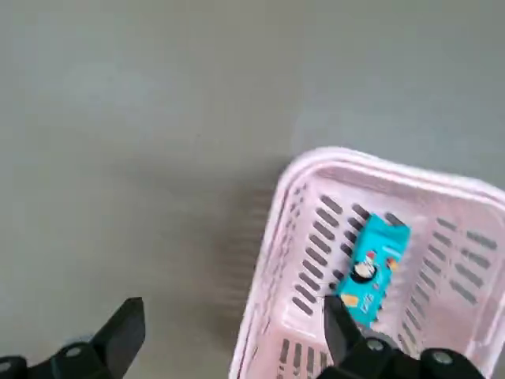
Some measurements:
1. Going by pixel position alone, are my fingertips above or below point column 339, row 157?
below
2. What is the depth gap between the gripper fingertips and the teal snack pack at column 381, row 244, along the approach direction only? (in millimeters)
200
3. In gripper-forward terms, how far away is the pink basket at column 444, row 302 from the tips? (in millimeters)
135
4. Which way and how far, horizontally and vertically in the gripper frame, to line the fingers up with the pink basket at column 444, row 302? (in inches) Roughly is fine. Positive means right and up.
[+8, -3]
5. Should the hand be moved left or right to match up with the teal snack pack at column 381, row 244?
right
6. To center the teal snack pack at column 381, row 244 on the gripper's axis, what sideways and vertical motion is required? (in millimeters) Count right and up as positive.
[+158, -31]
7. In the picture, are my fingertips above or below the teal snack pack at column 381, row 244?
below
